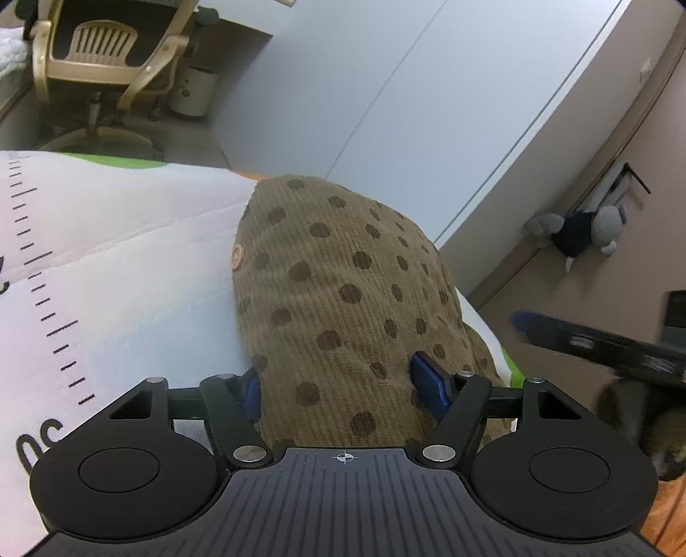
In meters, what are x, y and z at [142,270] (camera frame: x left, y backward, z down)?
(0.123, -0.165, -0.009)

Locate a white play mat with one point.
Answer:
(129, 257)

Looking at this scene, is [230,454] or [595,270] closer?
[230,454]

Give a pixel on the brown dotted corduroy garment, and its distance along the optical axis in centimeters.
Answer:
[343, 279], 14.1 centimeters

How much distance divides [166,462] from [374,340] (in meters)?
0.093

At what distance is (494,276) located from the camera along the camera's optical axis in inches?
41.23

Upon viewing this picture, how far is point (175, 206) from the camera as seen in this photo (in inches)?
8.25

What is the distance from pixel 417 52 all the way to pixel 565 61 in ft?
1.206

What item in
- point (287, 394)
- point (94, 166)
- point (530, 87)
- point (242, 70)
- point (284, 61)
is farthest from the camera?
point (242, 70)

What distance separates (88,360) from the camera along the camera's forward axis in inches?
4.53

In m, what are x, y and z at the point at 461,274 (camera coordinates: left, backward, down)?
(-0.322, -0.866, -0.031)

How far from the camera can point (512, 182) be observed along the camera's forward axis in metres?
0.590

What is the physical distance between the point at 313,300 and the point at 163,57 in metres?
0.930

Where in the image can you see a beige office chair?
(103, 47)

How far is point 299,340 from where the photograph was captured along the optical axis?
123 millimetres

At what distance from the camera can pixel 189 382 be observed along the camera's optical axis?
142 mm

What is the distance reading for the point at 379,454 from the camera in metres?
0.061

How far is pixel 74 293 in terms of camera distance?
0.128 m

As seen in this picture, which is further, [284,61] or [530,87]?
[284,61]

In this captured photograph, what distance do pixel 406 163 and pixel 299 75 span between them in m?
0.592

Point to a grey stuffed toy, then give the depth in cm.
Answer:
[579,232], 78.8 cm
